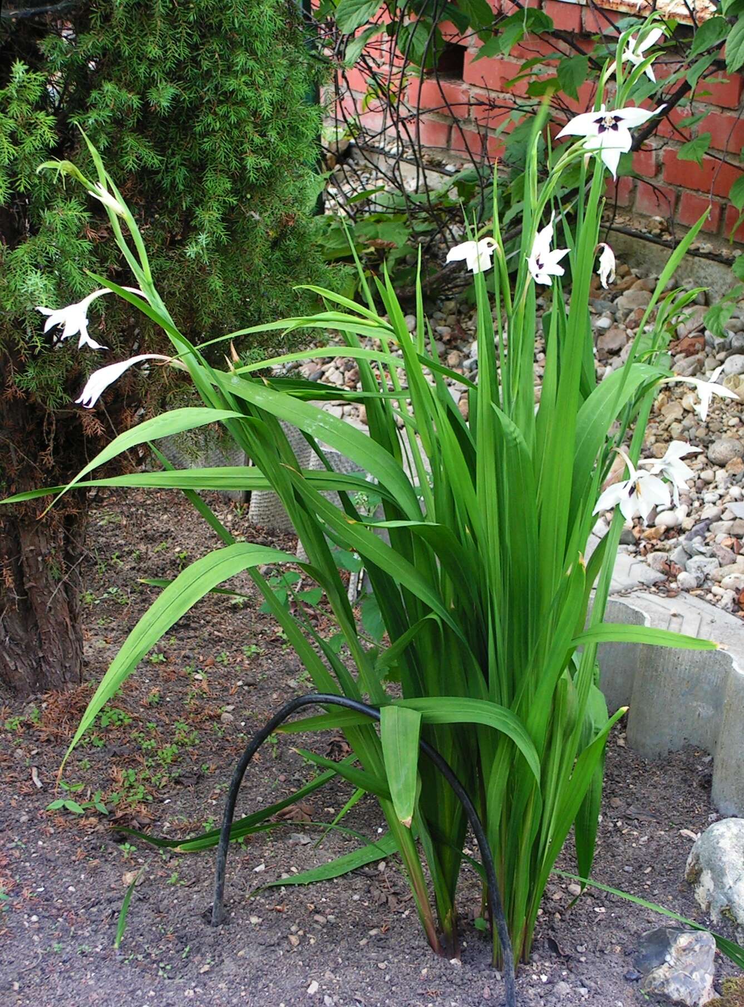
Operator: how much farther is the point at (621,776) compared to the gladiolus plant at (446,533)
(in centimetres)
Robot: 70 centimetres
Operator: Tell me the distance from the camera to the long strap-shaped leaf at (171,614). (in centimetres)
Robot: 147 centimetres
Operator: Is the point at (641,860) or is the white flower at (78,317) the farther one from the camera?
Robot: The point at (641,860)
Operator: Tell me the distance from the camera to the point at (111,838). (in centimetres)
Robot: 205 centimetres
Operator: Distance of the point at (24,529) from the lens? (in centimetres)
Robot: 224 centimetres
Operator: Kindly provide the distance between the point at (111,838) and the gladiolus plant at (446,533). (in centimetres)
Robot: 75 centimetres
